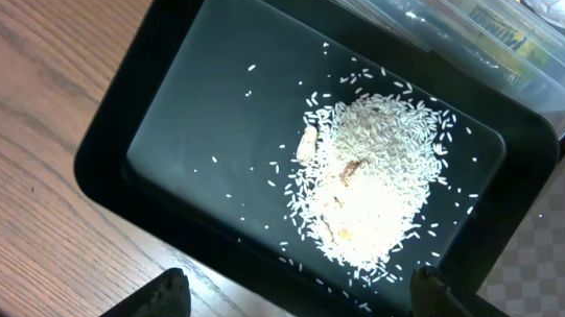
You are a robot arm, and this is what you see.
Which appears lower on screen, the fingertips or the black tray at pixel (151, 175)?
The fingertips.
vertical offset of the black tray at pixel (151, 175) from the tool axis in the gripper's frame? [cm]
Down 4.9 cm.
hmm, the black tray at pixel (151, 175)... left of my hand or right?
Left.
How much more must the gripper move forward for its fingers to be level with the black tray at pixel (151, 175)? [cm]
15.9 cm.
